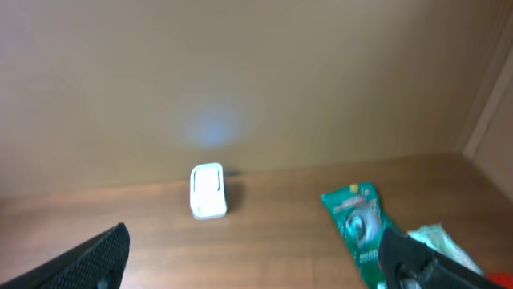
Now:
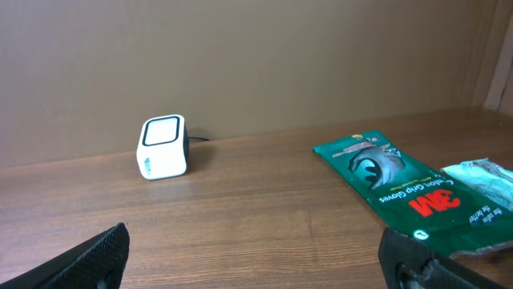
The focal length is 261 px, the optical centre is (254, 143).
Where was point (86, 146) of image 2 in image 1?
[142, 178]
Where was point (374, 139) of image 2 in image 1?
[366, 191]
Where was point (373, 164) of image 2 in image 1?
[360, 222]
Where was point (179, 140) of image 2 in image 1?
[221, 190]
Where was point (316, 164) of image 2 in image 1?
[321, 212]
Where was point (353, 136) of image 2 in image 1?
[350, 187]
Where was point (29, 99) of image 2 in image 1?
[99, 149]
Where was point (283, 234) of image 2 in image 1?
[296, 279]
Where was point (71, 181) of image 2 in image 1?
[140, 214]
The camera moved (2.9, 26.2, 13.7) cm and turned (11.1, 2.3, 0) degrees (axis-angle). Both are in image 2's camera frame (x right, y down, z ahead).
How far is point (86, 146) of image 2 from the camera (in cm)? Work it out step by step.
In image 1: (142, 178)
Lens distortion: small
Without the rotation = (142, 178) rotated by (-11.1, -2.3, 0) degrees = (124, 233)
Shift in y = 233 - 146 = 87 px
Pixels from centre = 233 - 143 = 90 px
Depth = (focal length * move down - pixels from centre * move ahead) / shift = (261 * 26.2 - 90 * 13.7) / 87 = (6838.2 - 1233) / 87 = 5605.2 / 87 = 64.4 cm
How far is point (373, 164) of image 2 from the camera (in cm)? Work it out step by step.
In image 1: (360, 222)
Lens distortion: small
Without the rotation = (360, 222) rotated by (-11.1, -2.3, 0) degrees = (356, 280)
Shift in y = 280 - 164 = 116 px
Pixels from centre = 280 - 143 = 137 px
Depth = (focal length * move down - pixels from centre * move ahead) / shift = (261 * 26.2 - 137 * 13.7) / 116 = (6838.2 - 1876.9) / 116 = 4961.3 / 116 = 42.8 cm
